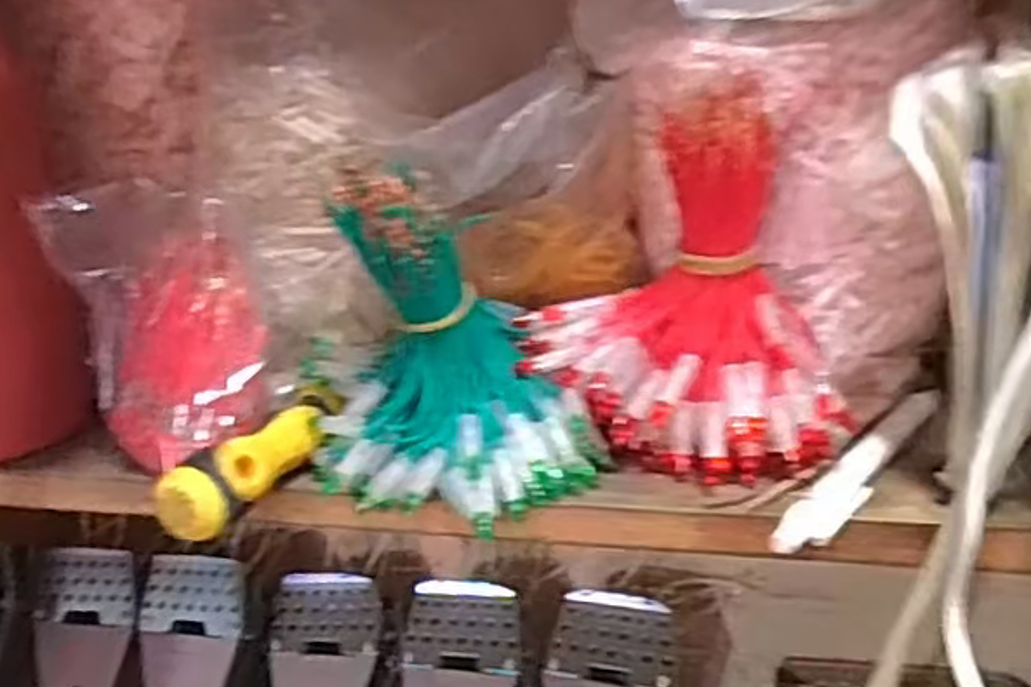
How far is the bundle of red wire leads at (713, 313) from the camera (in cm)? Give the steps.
Edge pixels: (692, 95), (791, 478)
Physical size ≈ 13.7 cm
Size in pixels = √((791 − 692)² + (478 − 95)²) = 396 px
Focal length ≈ 1030 px
Depth = focal length × physical size / size in pixels = 1030 × 13.7 / 396 = 35.6 cm
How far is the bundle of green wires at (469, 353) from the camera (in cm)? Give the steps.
Edge pixels: (342, 175), (565, 499)
Physical size ≈ 13.6 cm
Size in pixels = √((565 − 342)² + (499 − 175)²) = 393 px
Depth = focal length × physical size / size in pixels = 1030 × 13.6 / 393 = 35.6 cm
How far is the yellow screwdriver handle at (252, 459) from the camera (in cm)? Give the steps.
Edge pixels: (154, 509), (330, 411)
Physical size ≈ 7.3 cm
Size in pixels = √((330 − 154)² + (509 − 411)²) = 201 px
Depth = focal length × physical size / size in pixels = 1030 × 7.3 / 201 = 37.4 cm
